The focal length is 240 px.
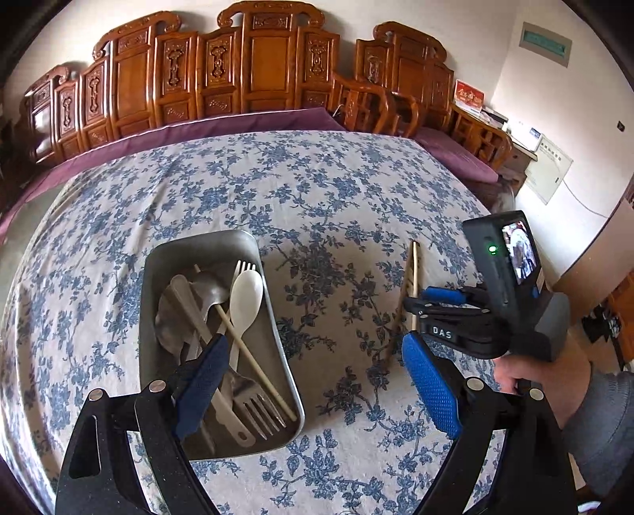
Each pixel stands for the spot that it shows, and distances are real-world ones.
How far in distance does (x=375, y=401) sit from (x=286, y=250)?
20.3cm

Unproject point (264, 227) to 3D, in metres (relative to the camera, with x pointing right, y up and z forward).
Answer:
(-0.072, 0.057, 0.324)

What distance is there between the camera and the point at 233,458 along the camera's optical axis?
0.154 meters

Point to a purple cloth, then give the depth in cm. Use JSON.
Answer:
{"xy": [222, 125], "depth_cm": 82.4}

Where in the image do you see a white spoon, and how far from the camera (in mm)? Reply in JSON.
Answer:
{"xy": [246, 295], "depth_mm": 238}

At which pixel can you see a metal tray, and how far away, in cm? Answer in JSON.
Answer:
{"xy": [159, 258], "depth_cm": 21.6}

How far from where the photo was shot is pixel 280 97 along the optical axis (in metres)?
0.962

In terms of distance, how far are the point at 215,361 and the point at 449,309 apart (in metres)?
0.188

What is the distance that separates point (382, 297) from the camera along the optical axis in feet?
0.912

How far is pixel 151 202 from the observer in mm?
331

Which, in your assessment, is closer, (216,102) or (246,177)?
(246,177)

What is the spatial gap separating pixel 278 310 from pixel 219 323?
64 millimetres

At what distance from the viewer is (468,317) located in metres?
0.169

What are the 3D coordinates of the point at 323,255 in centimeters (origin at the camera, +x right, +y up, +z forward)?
(0.9, 1.8, 30.6)

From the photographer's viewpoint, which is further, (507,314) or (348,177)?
(348,177)

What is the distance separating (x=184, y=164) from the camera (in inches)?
16.31

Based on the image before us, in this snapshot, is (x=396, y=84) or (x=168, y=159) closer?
(x=168, y=159)

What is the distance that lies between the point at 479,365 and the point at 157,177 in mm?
613

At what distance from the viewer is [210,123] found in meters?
0.841

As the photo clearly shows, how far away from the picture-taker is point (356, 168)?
1.526 ft
